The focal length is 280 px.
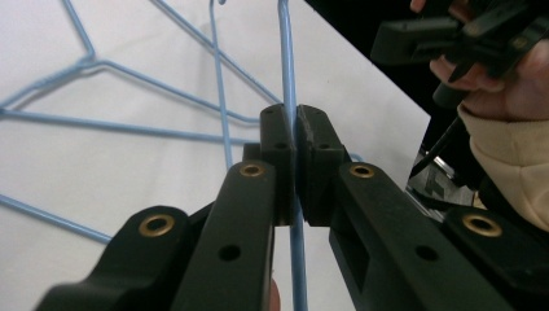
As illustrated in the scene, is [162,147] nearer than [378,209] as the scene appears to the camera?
No

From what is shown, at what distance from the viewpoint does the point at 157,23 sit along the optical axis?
0.280m

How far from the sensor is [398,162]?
1.164 feet

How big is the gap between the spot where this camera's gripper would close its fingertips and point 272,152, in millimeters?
20

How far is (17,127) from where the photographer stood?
18.3 centimetres

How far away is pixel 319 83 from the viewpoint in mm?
356

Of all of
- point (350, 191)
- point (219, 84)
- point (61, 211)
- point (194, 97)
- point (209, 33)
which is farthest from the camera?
point (209, 33)

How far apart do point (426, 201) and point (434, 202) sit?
0.034 metres

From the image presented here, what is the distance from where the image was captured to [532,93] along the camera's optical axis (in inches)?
8.04

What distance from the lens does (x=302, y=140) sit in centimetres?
9.8

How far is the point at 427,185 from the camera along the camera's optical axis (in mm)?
1511

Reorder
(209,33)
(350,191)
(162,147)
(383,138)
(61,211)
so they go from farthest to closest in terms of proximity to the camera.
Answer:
(383,138) → (209,33) → (162,147) → (61,211) → (350,191)

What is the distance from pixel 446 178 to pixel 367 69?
1506 mm

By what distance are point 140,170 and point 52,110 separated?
0.073 metres

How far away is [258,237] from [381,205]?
1.20 inches

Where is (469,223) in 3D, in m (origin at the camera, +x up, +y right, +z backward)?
(-0.015, 0.044, -0.062)

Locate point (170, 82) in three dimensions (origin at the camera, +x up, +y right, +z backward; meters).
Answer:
(0.067, -0.095, -0.255)

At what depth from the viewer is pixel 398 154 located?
361 mm

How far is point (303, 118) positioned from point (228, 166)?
0.479ft

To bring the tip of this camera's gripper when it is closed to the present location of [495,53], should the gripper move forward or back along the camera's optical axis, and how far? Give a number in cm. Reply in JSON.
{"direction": "forward", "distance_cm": 4.4}

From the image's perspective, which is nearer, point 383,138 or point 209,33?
point 209,33

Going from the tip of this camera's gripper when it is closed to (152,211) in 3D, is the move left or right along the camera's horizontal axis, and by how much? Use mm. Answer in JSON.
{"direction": "left", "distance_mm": 34}

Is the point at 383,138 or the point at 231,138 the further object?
the point at 383,138

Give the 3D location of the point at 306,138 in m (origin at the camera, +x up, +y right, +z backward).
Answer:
(0.006, 0.011, -0.094)

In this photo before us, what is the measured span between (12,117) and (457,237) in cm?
25.0

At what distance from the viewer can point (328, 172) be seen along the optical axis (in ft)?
0.286

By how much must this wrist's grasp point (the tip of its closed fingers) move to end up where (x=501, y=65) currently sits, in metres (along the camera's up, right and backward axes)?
(0.046, 0.122, -0.048)
